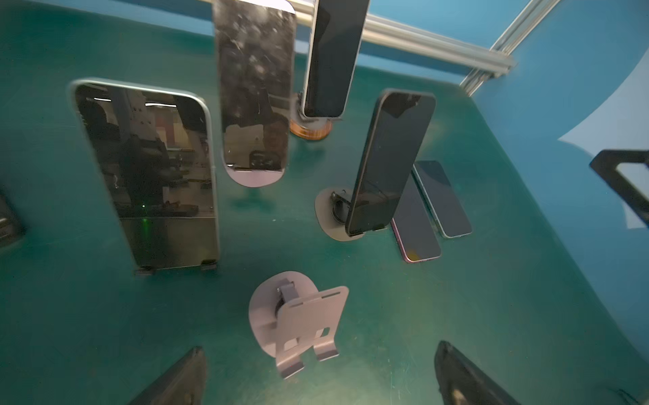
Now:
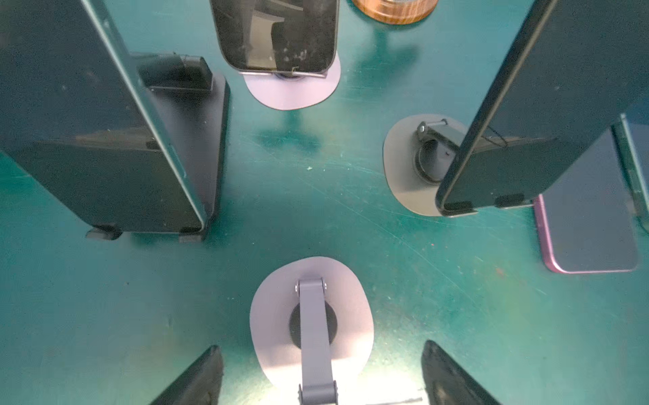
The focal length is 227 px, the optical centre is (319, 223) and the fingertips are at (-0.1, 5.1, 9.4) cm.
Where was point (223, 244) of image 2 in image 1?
[226, 270]
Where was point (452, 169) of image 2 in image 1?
[349, 214]
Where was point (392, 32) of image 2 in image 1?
[309, 143]
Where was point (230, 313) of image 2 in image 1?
[235, 312]
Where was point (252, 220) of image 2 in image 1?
[243, 253]
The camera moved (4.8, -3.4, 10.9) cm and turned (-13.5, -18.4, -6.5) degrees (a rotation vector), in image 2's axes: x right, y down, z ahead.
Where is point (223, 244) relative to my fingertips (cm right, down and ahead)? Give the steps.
In image 1: (226, 270)
Lens distortion: small
Without the rotation = (226, 270) rotated by (13.5, 18.4, 6.5) degrees = (303, 208)
Disparity in x = 303 - 223 = 80 px
Pixels from centre = 303 - 319 = -16 px
Depth = (focal length * move right - pixels from centre * move ahead) / disparity = (227 * 4.8 - (-16) * 10.9) / 80 = (1089.6 - (-174.4)) / 80 = 1264 / 80 = 15.8 cm
Right of the camera: about -6.7 cm
Down from the camera: about 1.3 cm
Offset = (right, down, depth) - fingertips = (-6.7, 1.3, 15.8) - (-0.1, 5.1, 9.4) = (-6.6, -3.8, 6.4) cm
Between the fingers? no
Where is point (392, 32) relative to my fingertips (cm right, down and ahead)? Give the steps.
In image 1: (309, 143)
Lens distortion: small
Without the rotation = (309, 143) rotated by (13.5, 18.4, 6.5) degrees = (402, 74)
Disparity in y = 74 - 32 = 42 px
Pixels from centre = 74 - 223 = -149 px
Depth = (focal length * move down - pixels from centre * move ahead) / disparity = (227 * (-3.4) - (-149) * 10.9) / 42 = (-771.8 - (-1624.1)) / 42 = 852.3 / 42 = 20.3 cm
Right of the camera: about 6.5 cm
Down from the camera: about -16.0 cm
Offset = (right, down, depth) - fingertips = (6.5, -16.0, 20.3) - (-0.1, 5.1, 9.4) = (6.6, -21.1, 10.9) cm
Between the fingers? no
